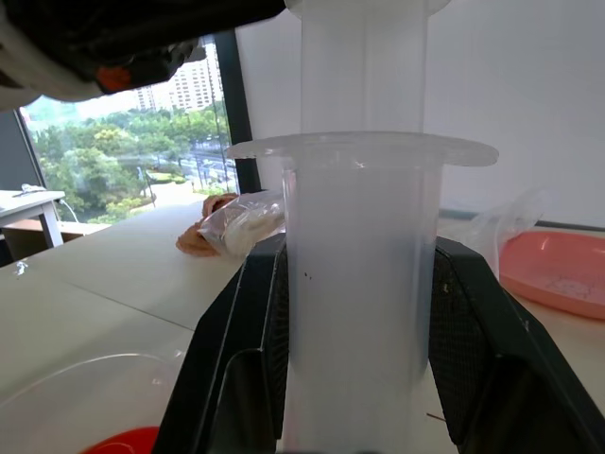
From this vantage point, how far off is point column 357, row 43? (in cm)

~7.7cm

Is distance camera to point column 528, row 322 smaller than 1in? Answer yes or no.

no

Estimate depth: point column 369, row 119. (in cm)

~8.0cm

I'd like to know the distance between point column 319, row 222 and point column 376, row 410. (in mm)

~45mm

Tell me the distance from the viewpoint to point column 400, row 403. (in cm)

~8.5cm

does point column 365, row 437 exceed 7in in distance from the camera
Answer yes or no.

no

